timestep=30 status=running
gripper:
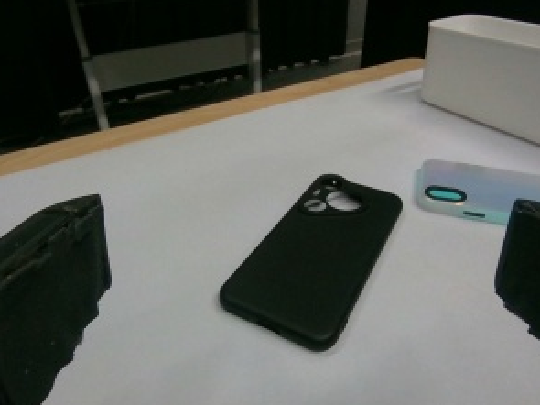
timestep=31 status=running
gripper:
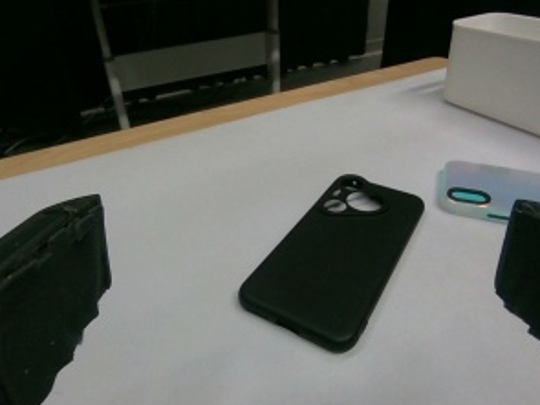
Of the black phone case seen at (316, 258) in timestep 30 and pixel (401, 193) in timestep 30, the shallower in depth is the black phone case seen at (316, 258) in timestep 30.
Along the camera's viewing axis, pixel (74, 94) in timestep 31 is 154.0 cm out.
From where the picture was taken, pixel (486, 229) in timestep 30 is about 30.4 cm away.
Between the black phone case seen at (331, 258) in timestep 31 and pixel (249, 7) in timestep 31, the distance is 211.8 cm.
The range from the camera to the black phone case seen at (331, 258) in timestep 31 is 26.4 cm.
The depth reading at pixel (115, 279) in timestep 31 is 26.5 cm.
